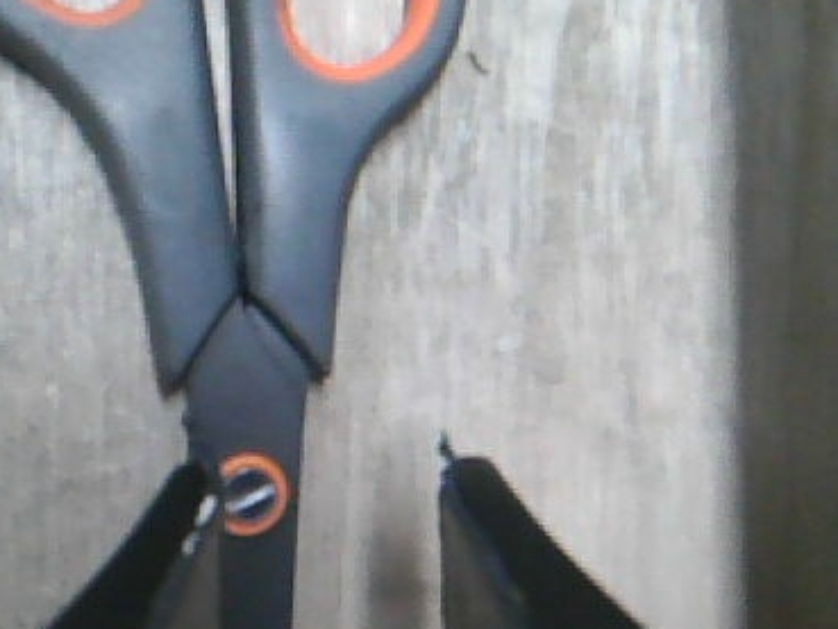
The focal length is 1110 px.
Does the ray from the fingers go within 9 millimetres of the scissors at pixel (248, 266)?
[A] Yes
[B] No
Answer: B
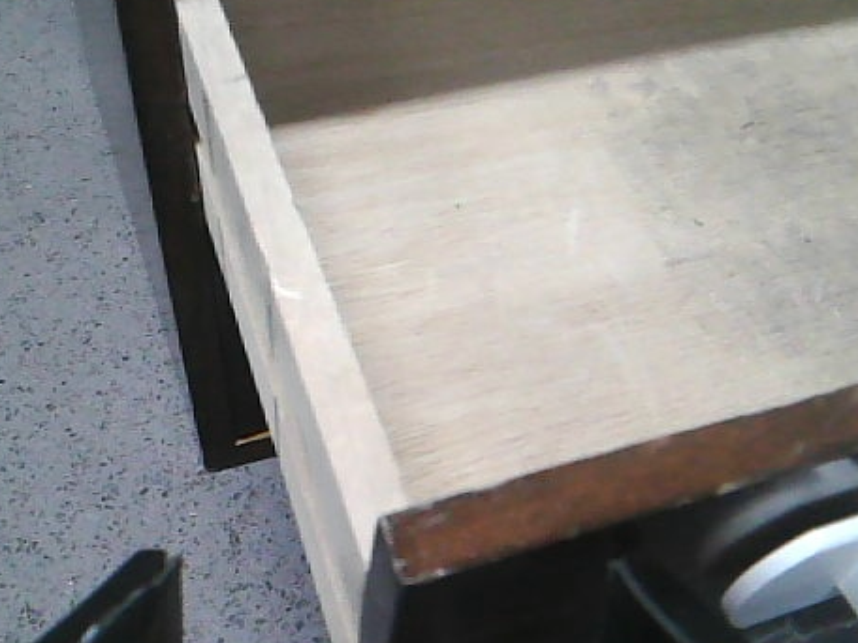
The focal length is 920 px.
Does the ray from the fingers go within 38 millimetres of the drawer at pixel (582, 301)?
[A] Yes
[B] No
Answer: B
